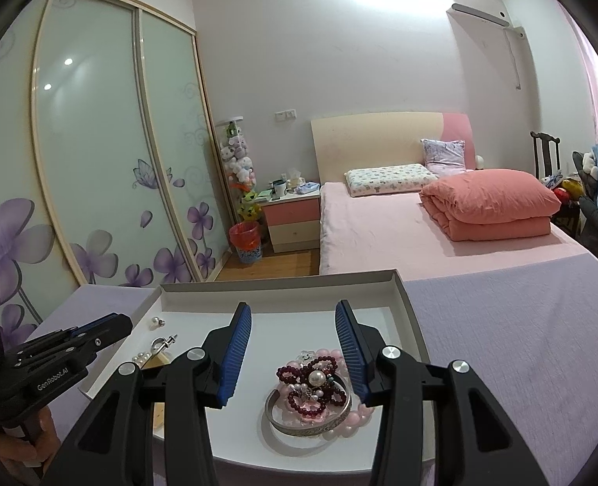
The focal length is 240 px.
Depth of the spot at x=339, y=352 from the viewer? 19.9cm.
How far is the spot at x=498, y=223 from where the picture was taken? 77.6cm.
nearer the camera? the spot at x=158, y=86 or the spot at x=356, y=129 The spot at x=158, y=86.
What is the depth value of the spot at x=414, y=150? 178.3cm.
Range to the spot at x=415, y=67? 151.5cm.
